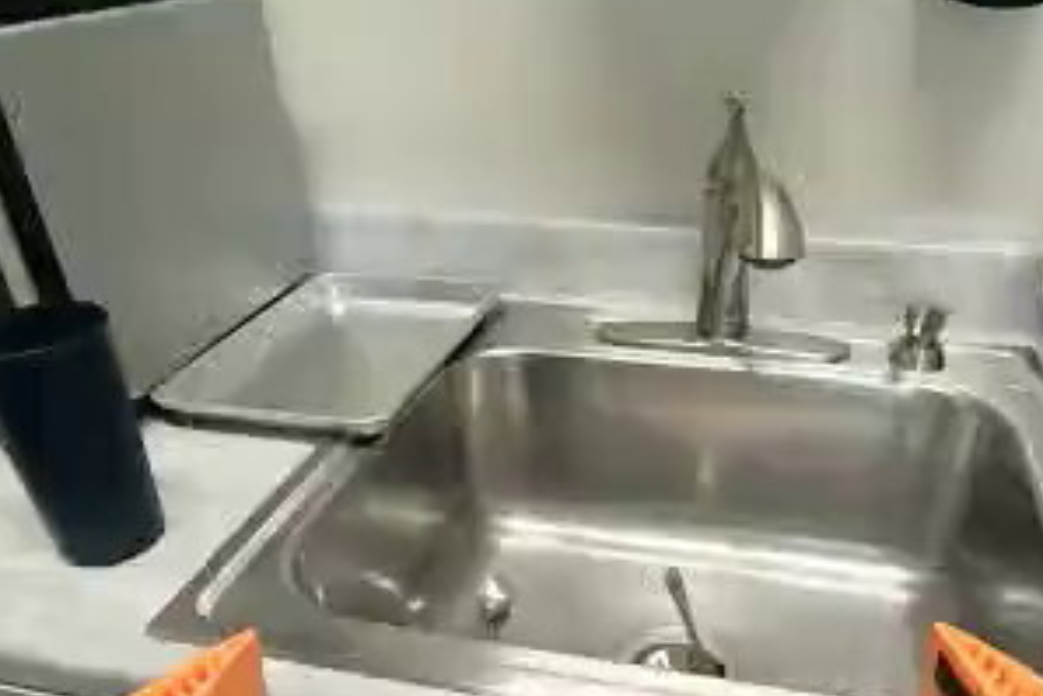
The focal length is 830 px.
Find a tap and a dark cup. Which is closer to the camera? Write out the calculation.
Tap: pixel (754, 232), depth ≈ 60.3 cm
Dark cup: pixel (40, 365), depth ≈ 49.5 cm
Depths: 49.5 < 60.3
Closer: dark cup
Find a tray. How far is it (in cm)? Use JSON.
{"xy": [341, 348], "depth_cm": 86.8}
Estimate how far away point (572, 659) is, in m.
0.506
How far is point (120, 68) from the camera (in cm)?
65.9
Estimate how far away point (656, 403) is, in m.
0.861
